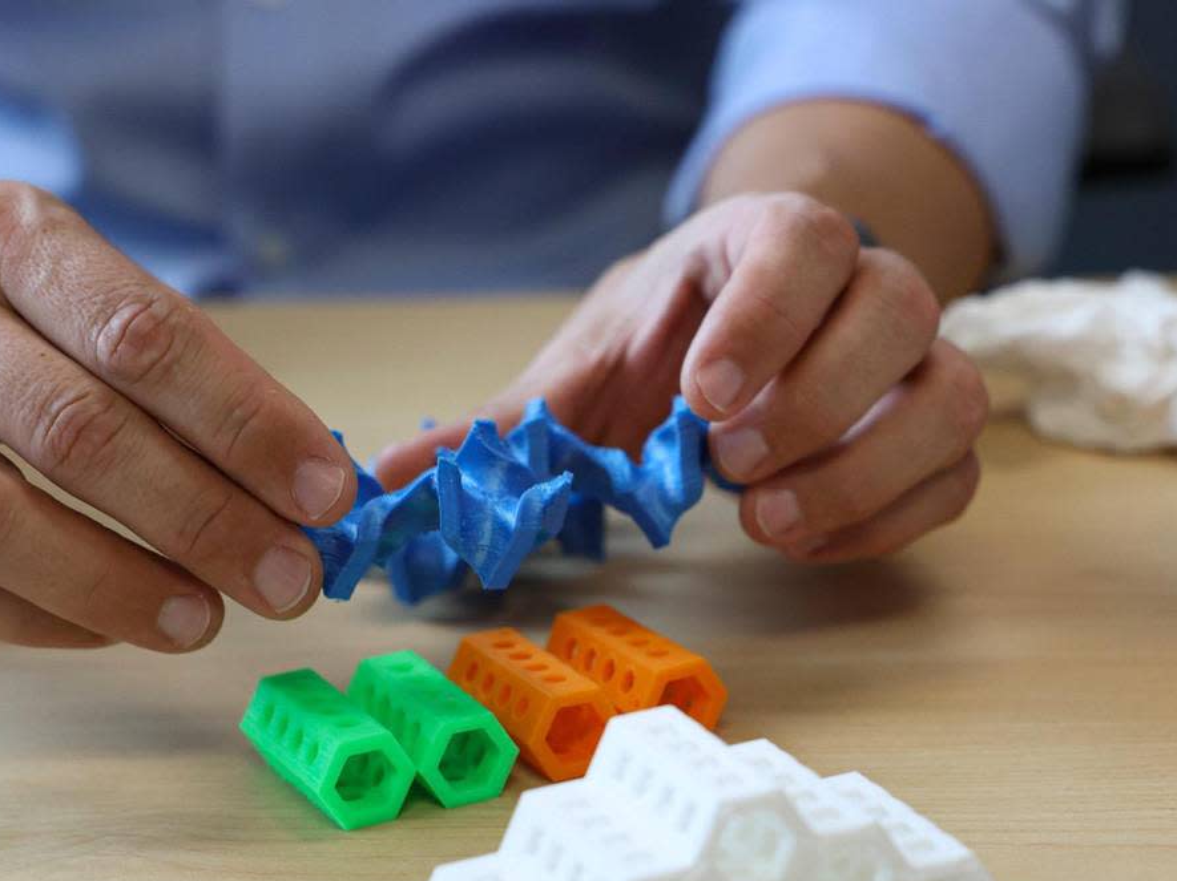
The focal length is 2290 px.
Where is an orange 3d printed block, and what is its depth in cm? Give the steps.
Location: (636, 665)
Endpoints: (553, 622), (722, 706)
Apparent size = √((722 − 553)² + (706 − 622)²) = 189 px
True size ≈ 4.4 cm
Distance = focal length × true size ÷ apparent size = 2290 × 4.4 ÷ 189 = 53.3 cm
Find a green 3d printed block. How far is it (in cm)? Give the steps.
Location: (327, 747)
Endpoints: (257, 688), (400, 809)
Apparent size = √((400 − 257)² + (809 − 688)²) = 187 px
True size ≈ 4.1 cm
Distance = focal length × true size ÷ apparent size = 2290 × 4.1 ÷ 187 = 50.2 cm
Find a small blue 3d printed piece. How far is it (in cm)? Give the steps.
Location: (512, 504)
Endpoints: (321, 556), (706, 452)
Apparent size = √((706 − 321)² + (556 − 452)²) = 399 px
True size ≈ 9.1 cm
Distance = focal length × true size ÷ apparent size = 2290 × 9.1 ÷ 399 = 52.2 cm
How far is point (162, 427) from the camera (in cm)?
51.0
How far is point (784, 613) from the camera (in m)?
0.60
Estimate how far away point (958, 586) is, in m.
0.61
